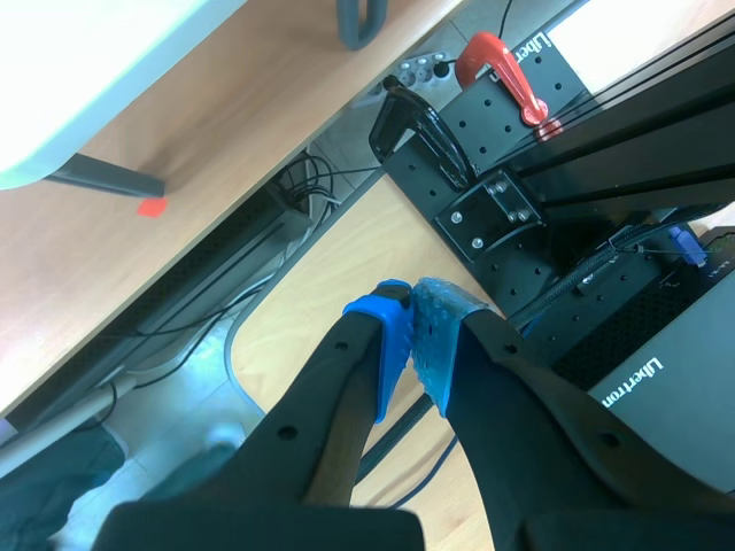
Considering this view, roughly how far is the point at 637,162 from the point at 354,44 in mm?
282

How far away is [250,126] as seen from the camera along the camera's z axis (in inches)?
16.52

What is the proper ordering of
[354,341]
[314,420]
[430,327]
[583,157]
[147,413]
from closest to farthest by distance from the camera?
[314,420]
[354,341]
[430,327]
[583,157]
[147,413]

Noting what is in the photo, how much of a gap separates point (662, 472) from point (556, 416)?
15mm

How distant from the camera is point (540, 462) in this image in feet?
0.245

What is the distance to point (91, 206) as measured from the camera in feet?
1.376

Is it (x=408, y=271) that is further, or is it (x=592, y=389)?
(x=408, y=271)

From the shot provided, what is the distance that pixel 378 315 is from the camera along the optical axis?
4.22 inches

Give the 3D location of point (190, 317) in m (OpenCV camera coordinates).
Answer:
(-0.278, 0.050, 0.693)

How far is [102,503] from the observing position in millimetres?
1192

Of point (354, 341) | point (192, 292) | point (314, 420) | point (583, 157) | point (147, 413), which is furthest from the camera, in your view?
point (147, 413)

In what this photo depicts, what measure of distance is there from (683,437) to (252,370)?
36.7cm

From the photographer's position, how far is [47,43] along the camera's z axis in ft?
0.650

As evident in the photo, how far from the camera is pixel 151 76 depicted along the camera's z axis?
220 mm

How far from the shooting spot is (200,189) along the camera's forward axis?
0.423m

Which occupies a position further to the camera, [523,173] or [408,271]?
[408,271]

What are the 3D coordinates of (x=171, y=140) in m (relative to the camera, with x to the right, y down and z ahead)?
(-0.185, -0.134, 0.417)

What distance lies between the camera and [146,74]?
0.216 m

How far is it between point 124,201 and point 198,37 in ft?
0.828

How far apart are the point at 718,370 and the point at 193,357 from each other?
1.098 metres

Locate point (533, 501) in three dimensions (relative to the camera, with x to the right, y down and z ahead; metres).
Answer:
(0.027, 0.037, 0.076)

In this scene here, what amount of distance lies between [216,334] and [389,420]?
2.724ft

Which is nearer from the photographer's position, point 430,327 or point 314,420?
point 314,420
